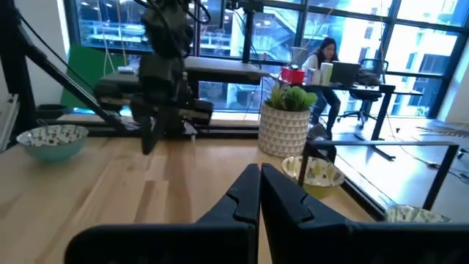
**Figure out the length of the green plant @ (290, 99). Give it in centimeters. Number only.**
11.7

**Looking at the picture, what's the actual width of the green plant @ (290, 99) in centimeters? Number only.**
6.4

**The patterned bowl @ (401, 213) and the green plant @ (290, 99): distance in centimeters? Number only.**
39.3

